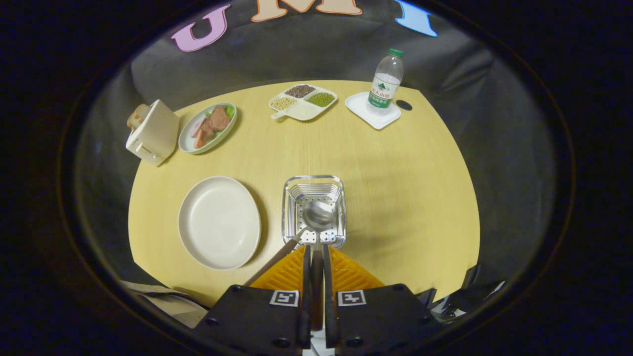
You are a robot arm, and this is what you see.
**Question:** How far into the scene is the bare plate located at 219,223, counting from the camera? [centimeters] Format: JSON
**Answer:** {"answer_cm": 27.6}

**Question:** Is it more than 10 cm from the camera to the holder located at 314,187? Format: JSON
**Answer:** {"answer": true}

**Question:** Which has the lower depth value, the spot at 383,107 or the bottle located at 384,82? Format: JSON
**Answer:** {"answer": "bottle located at 384,82"}

